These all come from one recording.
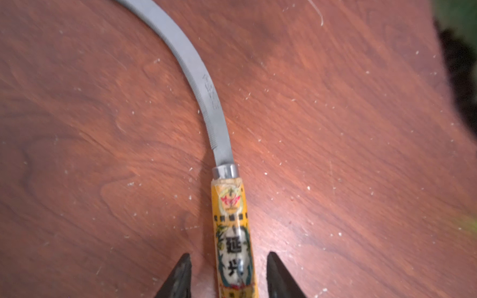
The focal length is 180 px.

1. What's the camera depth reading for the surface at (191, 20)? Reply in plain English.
I'd say 13.9cm.
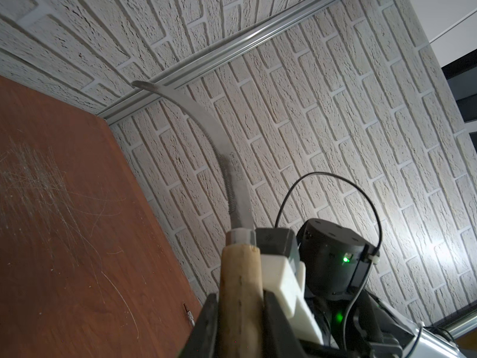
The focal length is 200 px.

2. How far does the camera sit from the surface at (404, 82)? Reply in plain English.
Around 58.2cm.
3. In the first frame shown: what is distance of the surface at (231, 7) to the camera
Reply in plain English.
15.0cm, roughly.
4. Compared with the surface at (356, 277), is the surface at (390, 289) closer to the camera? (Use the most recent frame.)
no
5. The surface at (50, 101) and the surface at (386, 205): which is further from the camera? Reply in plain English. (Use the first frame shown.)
My answer is the surface at (386, 205).
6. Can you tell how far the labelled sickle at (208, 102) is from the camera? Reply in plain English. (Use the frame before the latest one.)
Roughly 12.2cm.
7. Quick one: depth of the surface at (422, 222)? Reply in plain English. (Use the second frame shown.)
It's roughly 60.2cm from the lens.
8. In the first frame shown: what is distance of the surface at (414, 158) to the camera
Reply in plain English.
Roughly 17.4cm from the viewpoint.
